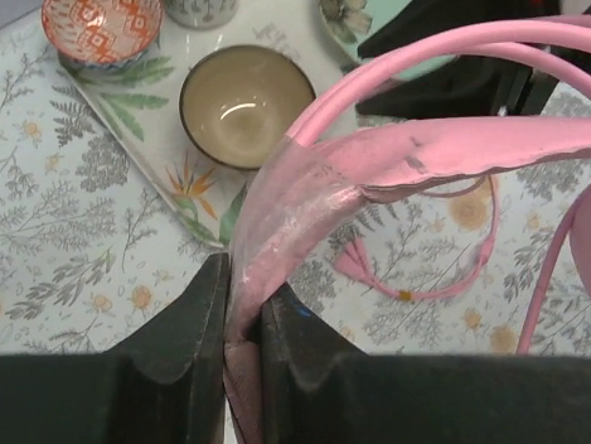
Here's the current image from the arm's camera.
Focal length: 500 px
- the spot at (308,336) camera range: 9 cm.
- the spot at (384,177) camera range: 11 cm.
- the spot at (54,40) camera range: 46 cm.
- the spot at (132,344) camera range: 8 cm.
